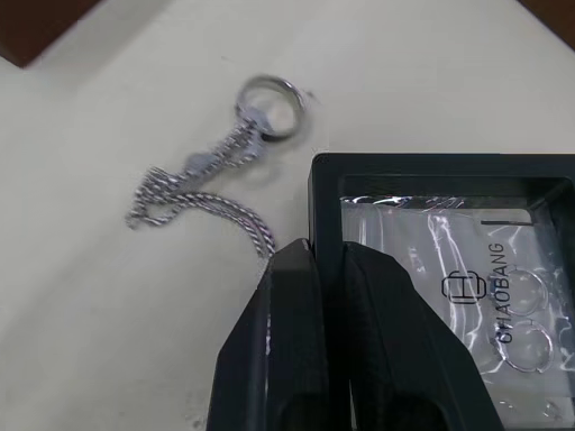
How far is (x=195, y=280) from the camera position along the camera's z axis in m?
0.116

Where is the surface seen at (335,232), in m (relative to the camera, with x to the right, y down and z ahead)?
(0.010, 0.004, 0.097)

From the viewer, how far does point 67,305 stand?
0.113 m

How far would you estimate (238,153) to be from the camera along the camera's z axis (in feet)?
0.419

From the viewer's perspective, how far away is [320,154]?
0.110 m

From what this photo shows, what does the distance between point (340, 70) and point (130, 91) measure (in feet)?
0.228

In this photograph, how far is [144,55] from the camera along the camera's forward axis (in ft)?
0.493

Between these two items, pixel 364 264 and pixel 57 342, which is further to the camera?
pixel 57 342

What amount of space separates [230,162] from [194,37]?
0.183 feet

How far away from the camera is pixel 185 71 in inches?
5.77

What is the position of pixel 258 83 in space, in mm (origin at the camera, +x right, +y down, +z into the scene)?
(-9, -43, 143)

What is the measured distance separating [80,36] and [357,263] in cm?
13.4

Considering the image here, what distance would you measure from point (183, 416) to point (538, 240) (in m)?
0.093

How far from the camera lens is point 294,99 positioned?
0.461ft

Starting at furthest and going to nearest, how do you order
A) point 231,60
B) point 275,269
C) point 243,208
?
point 231,60
point 243,208
point 275,269

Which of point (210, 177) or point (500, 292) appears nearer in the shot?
point (500, 292)

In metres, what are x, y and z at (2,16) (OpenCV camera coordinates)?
(-0.088, -0.062, 0.136)

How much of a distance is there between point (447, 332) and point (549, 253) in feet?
0.173

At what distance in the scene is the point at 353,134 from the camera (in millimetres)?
135

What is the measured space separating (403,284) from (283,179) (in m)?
0.063

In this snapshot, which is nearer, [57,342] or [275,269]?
[275,269]

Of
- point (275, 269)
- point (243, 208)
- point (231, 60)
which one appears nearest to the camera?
point (275, 269)

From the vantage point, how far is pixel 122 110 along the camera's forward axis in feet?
0.458
